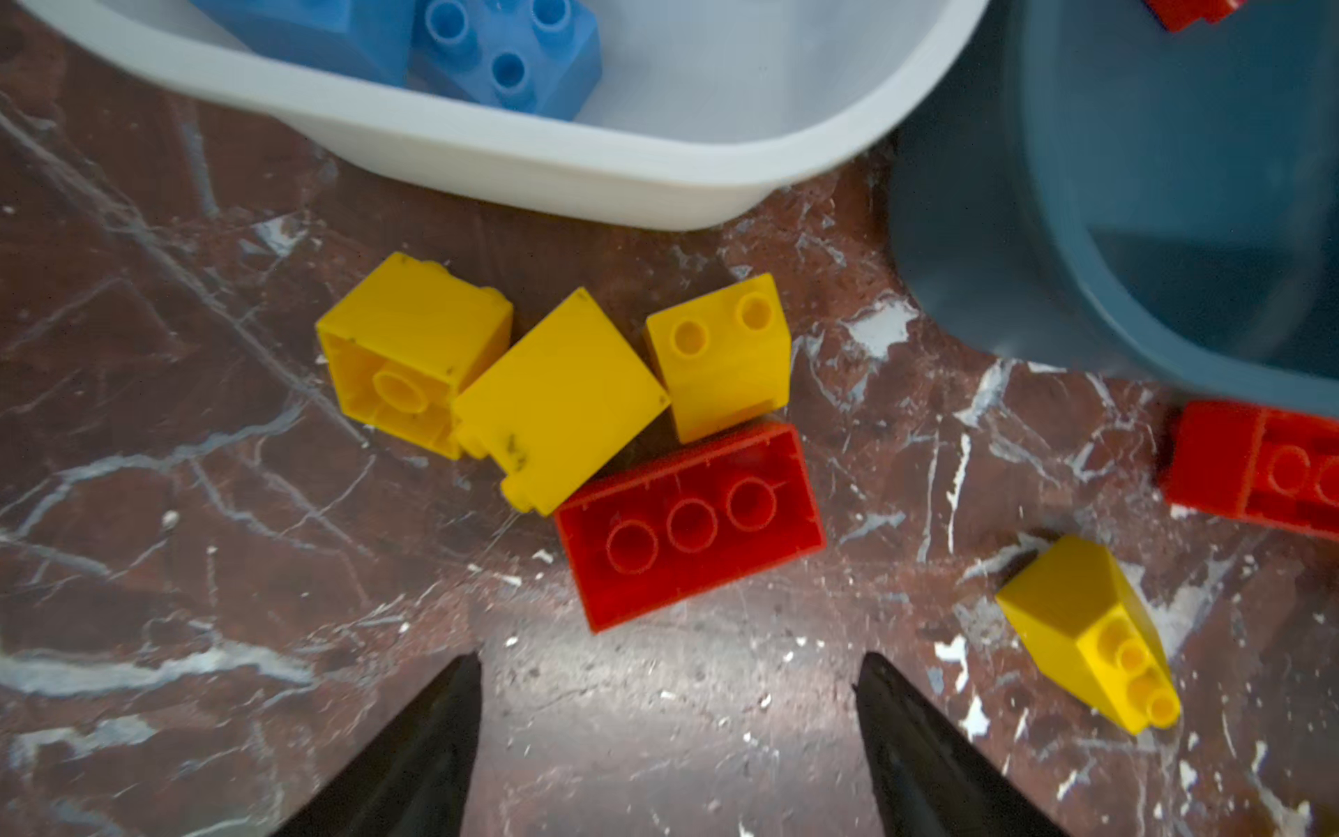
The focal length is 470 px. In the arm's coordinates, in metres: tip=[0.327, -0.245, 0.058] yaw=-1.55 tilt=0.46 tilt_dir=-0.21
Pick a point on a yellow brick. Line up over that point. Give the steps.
Yellow brick: at (415, 333)
Going straight down, the gripper lands at: (655, 625)
Offset right in the image ≈ -0.055 m
Offset up in the image ≈ 0.067 m
Image right, in the arm's axes = (cos(yaw), sin(yaw)) = (cos(-1.55), sin(-1.55)) = (0.021, -1.000)
Image up, in the arm's axes = (-sin(yaw), cos(yaw)) = (1.000, 0.021)
Move = offset right × image right + offset up × image up = -0.055 × (0.021, -1.000) + 0.067 × (1.000, 0.021) = (0.066, 0.056) m
New position = tip + move = (0.327, -0.245) + (0.066, 0.056) = (0.393, -0.189) m
Distance to move = √(0.066² + 0.056²) = 0.087 m
Lined up before the move (within 0.02 m)? 0.087 ≥ 0.02, so no
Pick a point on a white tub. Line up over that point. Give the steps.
White tub: at (690, 91)
Going straight down, the gripper lands at: (655, 625)
Offset right in the image ≈ 0.011 m
Offset up in the image ≈ 0.134 m
Image right, in the arm's axes = (cos(yaw), sin(yaw)) = (cos(-1.55), sin(-1.55)) = (0.021, -1.000)
Image up, in the arm's axes = (-sin(yaw), cos(yaw)) = (1.000, 0.021)
Move = offset right × image right + offset up × image up = 0.011 × (0.021, -1.000) + 0.134 × (1.000, 0.021) = (0.134, -0.008) m
New position = tip + move = (0.327, -0.245) + (0.134, -0.008) = (0.461, -0.253) m
Distance to move = √(0.134² + (-0.008)²) = 0.134 m
Lined up before the move (within 0.02 m)? 0.134 ≥ 0.02, so no
